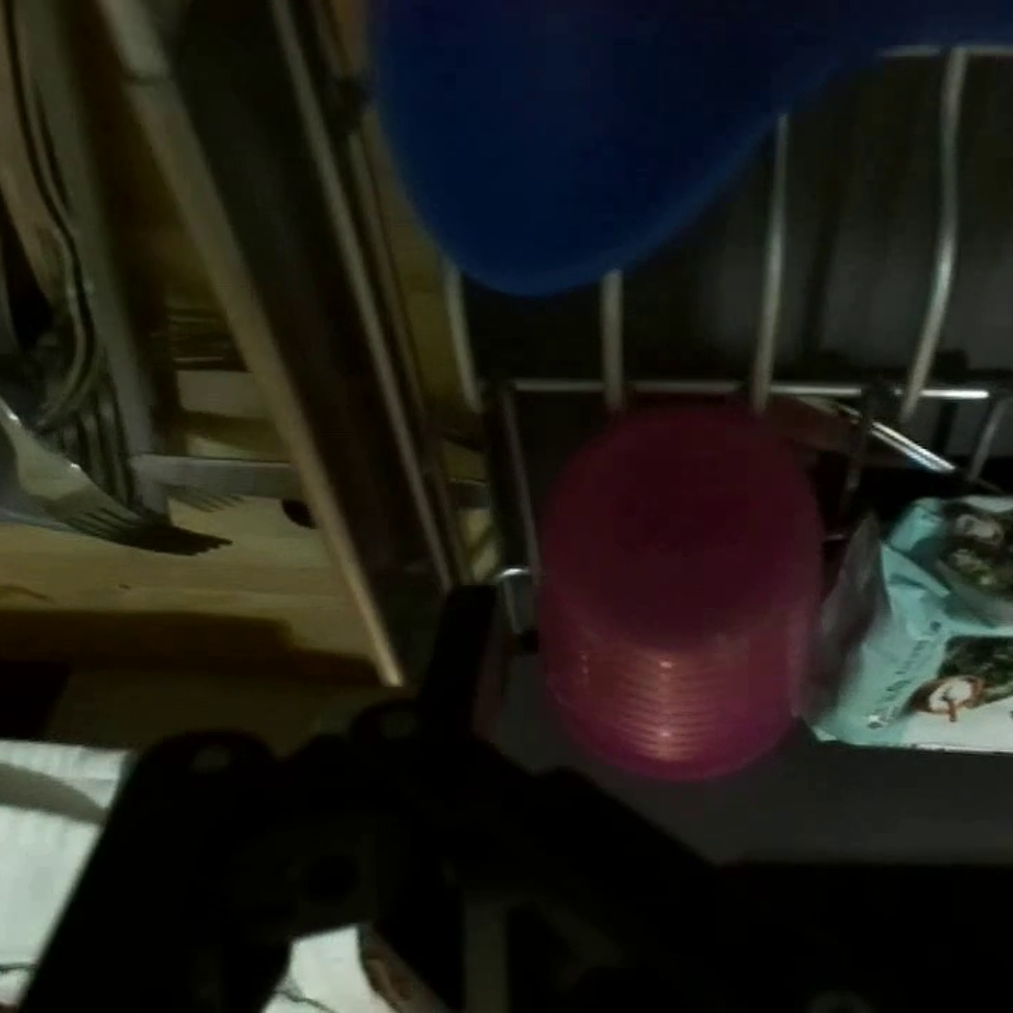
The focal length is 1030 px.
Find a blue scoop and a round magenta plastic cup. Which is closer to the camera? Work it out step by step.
Blue scoop: pixel (577, 110), depth ≈ 16.3 cm
Round magenta plastic cup: pixel (684, 536), depth ≈ 20.8 cm
Depths: 16.3 < 20.8
Closer to the camera: blue scoop
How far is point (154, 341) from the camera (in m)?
0.305
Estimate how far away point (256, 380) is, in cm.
16.4
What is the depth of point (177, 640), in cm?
51.9
